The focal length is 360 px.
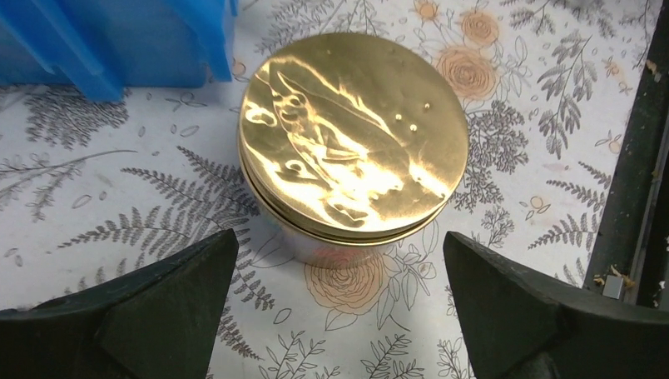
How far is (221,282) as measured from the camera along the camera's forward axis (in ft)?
0.439

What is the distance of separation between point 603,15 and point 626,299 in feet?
0.677

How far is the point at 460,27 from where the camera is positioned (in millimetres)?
239

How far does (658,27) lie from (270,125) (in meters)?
0.332

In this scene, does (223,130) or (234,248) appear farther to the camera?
(223,130)

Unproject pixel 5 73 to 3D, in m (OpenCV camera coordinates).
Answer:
(-0.160, -0.056, 0.177)

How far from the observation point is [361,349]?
0.530 feet

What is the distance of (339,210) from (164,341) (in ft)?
0.196

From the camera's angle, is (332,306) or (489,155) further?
(489,155)

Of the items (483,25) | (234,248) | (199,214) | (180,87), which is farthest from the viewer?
(483,25)

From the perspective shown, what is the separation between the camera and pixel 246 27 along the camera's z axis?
0.716 feet

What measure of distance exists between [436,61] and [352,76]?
4.62 inches

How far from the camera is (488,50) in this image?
235mm

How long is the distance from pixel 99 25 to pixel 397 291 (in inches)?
6.84

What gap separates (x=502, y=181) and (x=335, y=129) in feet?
0.409

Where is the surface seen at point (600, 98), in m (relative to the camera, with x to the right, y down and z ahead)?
(0.177, -0.060, 0.233)

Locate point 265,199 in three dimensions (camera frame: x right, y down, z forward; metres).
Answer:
(-0.023, 0.003, 0.121)

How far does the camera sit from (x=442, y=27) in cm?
23.8

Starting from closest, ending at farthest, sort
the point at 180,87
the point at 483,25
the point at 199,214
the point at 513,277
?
the point at 513,277 → the point at 199,214 → the point at 180,87 → the point at 483,25

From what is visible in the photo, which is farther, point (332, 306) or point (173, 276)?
point (332, 306)

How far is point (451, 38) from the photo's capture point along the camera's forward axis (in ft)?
0.771

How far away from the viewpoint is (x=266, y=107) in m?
0.124

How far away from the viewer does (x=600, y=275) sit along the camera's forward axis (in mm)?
196
